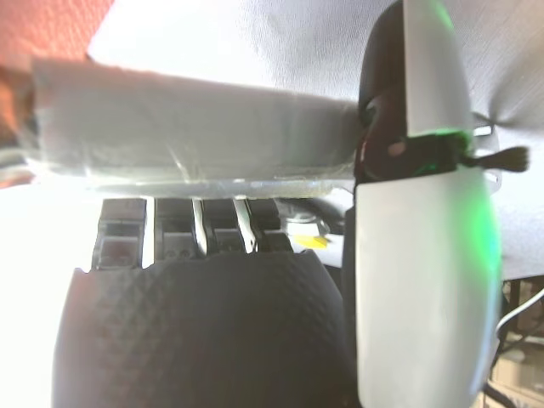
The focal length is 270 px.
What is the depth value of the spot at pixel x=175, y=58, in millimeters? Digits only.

171

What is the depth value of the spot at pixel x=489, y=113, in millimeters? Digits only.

144

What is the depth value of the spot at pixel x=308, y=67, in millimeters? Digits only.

151

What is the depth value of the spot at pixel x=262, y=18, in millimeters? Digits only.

130

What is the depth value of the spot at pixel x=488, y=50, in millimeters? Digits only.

113

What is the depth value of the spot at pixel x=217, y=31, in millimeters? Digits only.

143

